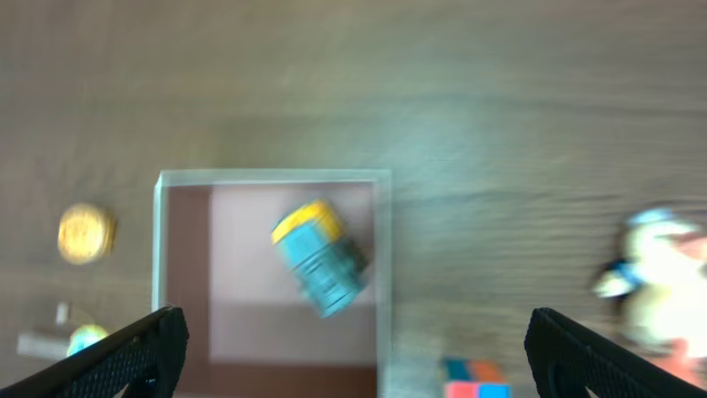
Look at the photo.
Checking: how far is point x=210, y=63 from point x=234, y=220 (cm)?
17.7

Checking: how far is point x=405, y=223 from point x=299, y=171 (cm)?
12.4

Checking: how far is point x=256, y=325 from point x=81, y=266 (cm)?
21.7

